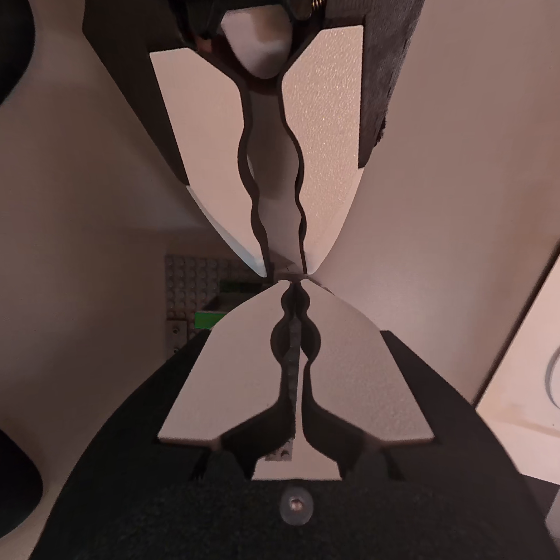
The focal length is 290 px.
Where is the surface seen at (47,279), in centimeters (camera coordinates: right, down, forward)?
(-17.1, 0.1, 22.4)

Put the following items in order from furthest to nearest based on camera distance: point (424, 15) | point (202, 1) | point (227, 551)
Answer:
point (424, 15) > point (202, 1) > point (227, 551)

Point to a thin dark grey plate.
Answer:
[293, 369]

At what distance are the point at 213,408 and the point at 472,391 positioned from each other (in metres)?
0.26

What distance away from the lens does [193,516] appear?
0.05m

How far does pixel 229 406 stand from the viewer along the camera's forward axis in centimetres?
6.9

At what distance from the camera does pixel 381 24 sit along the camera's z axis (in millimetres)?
91

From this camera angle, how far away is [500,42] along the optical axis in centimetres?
20.2

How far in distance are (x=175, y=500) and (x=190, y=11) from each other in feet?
0.41

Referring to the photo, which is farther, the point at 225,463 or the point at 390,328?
the point at 390,328

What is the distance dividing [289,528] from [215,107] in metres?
0.12

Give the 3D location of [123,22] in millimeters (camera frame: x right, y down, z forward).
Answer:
(-46, -76, 96)

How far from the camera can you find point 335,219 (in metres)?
0.12

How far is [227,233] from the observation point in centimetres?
13.3

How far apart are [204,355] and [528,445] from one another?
0.33 meters

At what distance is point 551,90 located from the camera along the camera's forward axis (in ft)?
0.68

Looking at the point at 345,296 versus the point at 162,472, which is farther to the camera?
the point at 345,296

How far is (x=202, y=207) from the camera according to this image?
0.415ft
